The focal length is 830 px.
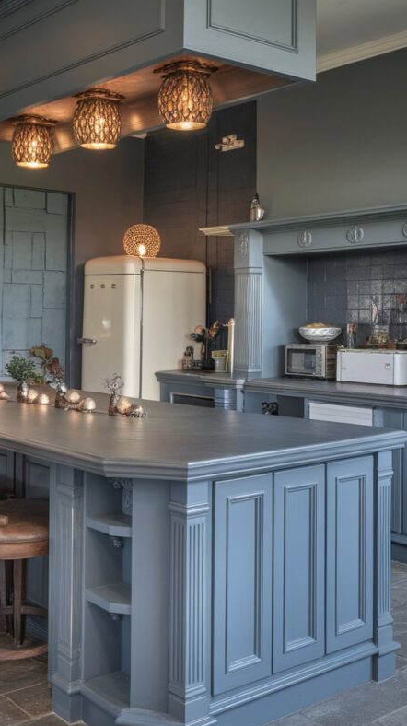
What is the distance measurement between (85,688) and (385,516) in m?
1.27

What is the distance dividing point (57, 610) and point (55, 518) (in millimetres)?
315

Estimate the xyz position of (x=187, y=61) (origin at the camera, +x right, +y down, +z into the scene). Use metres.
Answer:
(-0.06, -1.13, 3.07)

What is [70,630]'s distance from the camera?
111 inches

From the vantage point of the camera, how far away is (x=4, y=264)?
22.7 ft

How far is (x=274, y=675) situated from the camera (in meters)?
2.84

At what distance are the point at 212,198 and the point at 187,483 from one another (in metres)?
4.79

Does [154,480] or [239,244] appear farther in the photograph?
[239,244]

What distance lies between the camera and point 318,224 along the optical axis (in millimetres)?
5347

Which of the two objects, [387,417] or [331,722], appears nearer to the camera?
[331,722]

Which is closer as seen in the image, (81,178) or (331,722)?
(331,722)

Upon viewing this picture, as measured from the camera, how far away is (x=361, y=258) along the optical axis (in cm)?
569

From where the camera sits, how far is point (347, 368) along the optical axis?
536cm

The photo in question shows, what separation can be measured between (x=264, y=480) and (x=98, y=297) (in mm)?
4374

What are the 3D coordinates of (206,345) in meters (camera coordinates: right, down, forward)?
(0.03, -0.15, 6.95)

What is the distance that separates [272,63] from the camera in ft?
10.1

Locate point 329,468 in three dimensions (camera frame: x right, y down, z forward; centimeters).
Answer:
(45, 38, 300)

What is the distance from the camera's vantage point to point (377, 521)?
3.18 metres

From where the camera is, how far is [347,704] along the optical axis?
117 inches

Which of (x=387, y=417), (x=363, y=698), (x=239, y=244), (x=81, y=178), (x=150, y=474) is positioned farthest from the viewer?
(x=81, y=178)

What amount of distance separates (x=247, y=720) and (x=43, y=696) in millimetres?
752

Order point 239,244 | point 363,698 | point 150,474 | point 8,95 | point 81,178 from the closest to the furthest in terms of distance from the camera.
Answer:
point 150,474, point 363,698, point 8,95, point 239,244, point 81,178

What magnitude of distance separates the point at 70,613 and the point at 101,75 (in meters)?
2.03
